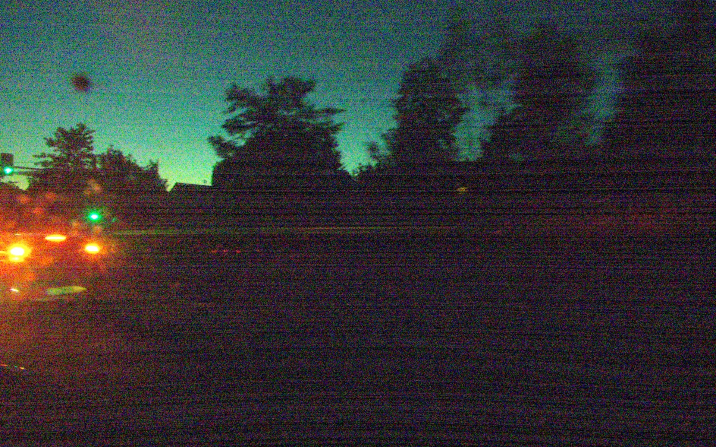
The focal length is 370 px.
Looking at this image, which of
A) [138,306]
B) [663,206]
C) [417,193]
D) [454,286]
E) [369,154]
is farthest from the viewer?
[369,154]

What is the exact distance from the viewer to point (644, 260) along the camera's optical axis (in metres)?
11.0

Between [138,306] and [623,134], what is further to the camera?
[623,134]

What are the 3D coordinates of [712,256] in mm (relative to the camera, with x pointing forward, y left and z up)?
(10459, -10100, -710)

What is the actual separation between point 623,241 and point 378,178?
12.0 metres

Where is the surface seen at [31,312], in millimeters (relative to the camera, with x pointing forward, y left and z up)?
(6758, 6030, -1462)

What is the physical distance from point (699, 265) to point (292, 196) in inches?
785

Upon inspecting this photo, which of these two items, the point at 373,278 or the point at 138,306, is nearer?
the point at 138,306

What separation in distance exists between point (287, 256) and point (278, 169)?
27.1ft

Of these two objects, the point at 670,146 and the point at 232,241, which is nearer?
the point at 670,146

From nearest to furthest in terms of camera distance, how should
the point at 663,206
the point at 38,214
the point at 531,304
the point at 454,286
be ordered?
the point at 531,304 < the point at 454,286 < the point at 663,206 < the point at 38,214

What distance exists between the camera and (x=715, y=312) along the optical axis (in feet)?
24.0

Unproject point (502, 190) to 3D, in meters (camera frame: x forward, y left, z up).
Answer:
(17.35, -6.82, 1.83)

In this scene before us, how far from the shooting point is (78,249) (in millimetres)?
7526

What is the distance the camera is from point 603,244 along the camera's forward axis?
13098mm

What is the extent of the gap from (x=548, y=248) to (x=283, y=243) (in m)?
12.2

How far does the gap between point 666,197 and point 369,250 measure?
11.3m

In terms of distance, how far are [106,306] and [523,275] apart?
36.6 feet

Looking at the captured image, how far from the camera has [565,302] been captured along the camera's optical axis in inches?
327

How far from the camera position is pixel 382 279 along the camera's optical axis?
1215 cm

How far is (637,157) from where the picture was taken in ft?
44.9

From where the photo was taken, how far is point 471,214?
1745 cm

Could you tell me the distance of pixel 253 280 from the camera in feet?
38.3
